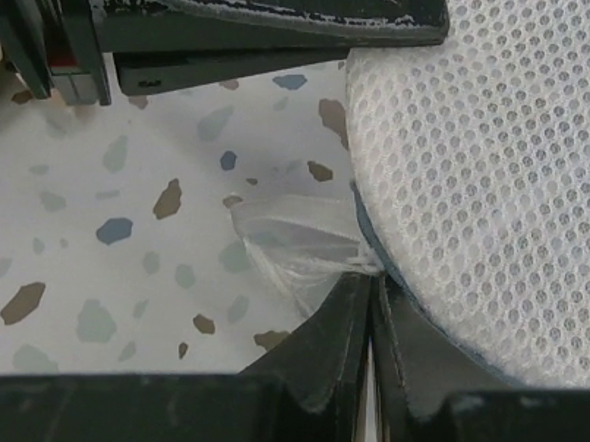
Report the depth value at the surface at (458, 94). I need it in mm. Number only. 133
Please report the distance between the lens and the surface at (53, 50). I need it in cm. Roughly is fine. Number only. 12
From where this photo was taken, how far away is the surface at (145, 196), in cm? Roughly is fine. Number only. 26
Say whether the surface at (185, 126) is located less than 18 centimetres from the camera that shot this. Nope
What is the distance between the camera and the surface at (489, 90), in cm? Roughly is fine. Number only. 13
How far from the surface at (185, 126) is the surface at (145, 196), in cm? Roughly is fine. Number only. 4
